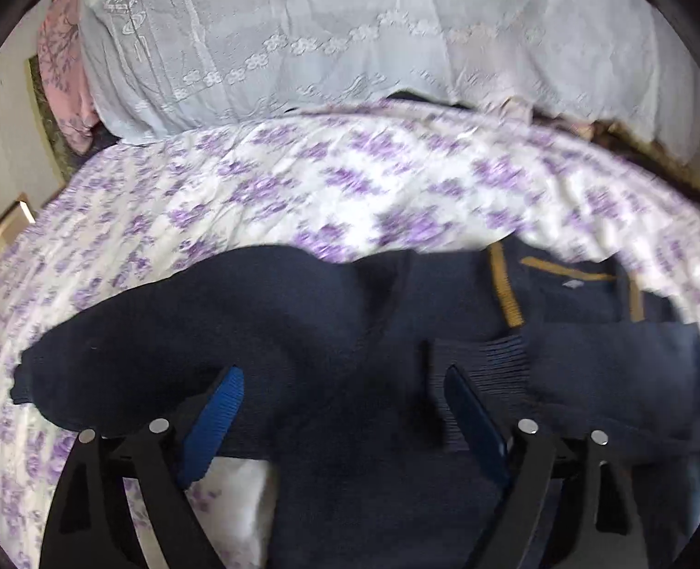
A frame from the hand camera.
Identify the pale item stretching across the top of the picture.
It is a pale grey-white cloth with a floral lace or embroidered pattern.
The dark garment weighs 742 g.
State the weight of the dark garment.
The dark garment weighs 742 g.
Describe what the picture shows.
A dark garment with mustard-coloured trim near its neck lies on a white cloth with purple flowers, with one sleeve spread to the left and the other folded across it, while black gripper fingers with blue pads reach in from the bottom.
I want to know how far the navy sweater near (x=301, y=341) is from the camera. Use cm. Answer in a sentence.
The navy sweater near (x=301, y=341) sits about 13.7 centimeters away.
Checking: how far is point (x=222, y=100) from my camera right now, in cm? Tell me briefly.
About 49.2 centimeters from the camera.
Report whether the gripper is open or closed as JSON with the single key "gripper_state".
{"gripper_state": "open"}
Compute the depth of the ribbed cuff near (x=480, y=364) in camera coordinates. Use cm. Answer in a sentence.
The depth is 13.1 centimeters.
